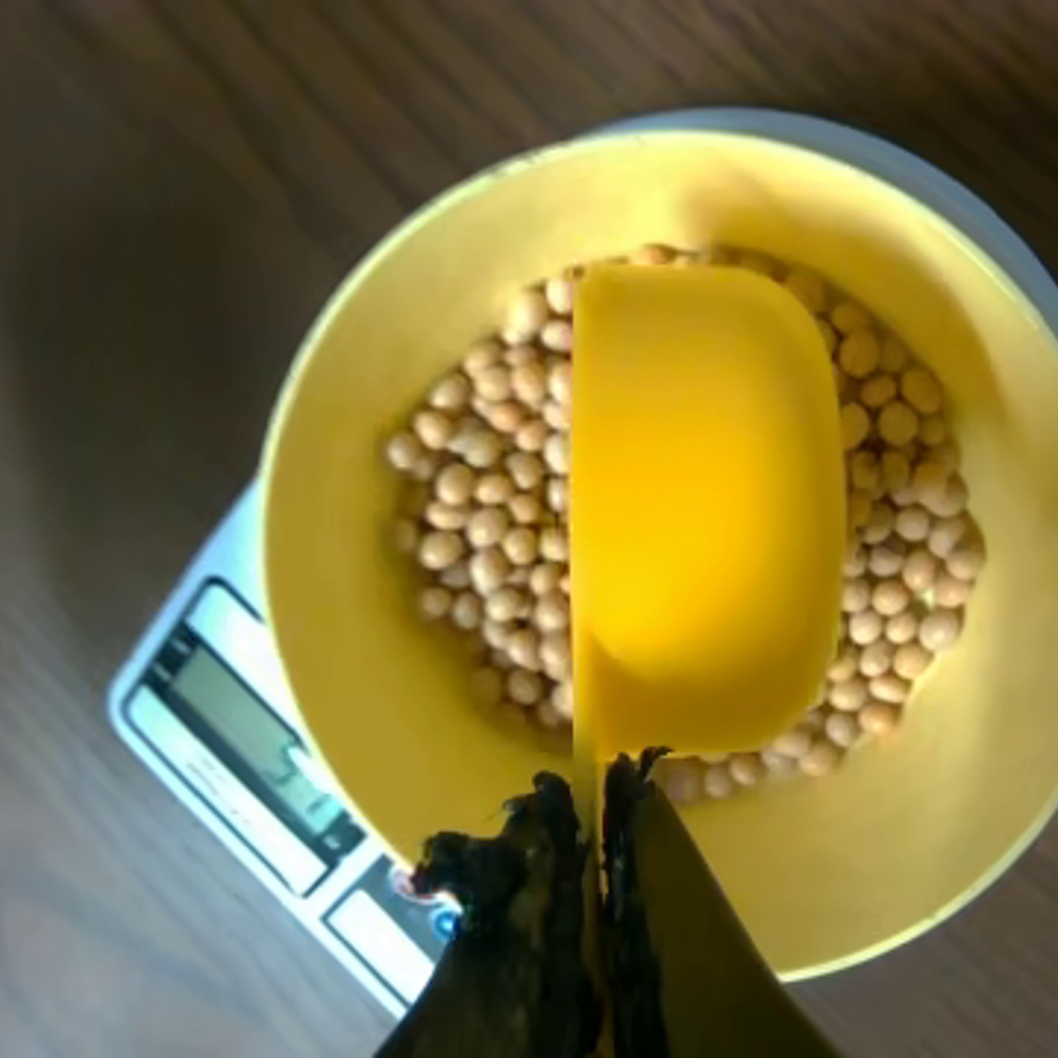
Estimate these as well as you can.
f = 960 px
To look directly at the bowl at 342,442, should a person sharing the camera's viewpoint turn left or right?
Left.
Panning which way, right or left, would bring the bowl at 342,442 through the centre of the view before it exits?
Left.
